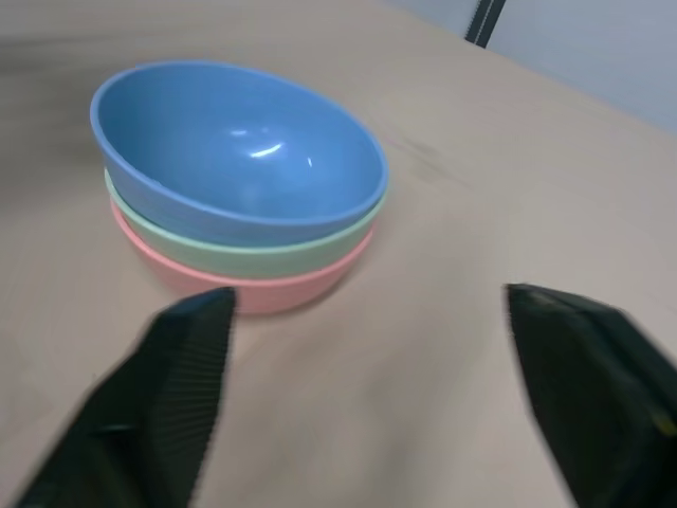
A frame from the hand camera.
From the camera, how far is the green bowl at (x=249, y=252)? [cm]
About 17.9 cm
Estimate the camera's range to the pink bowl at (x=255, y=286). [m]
About 0.193 m
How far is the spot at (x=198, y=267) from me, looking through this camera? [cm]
About 18.6 cm
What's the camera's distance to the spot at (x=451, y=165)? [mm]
About 390 mm
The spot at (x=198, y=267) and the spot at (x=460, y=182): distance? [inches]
About 10.4 in
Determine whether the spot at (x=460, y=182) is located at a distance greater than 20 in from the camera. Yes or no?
No
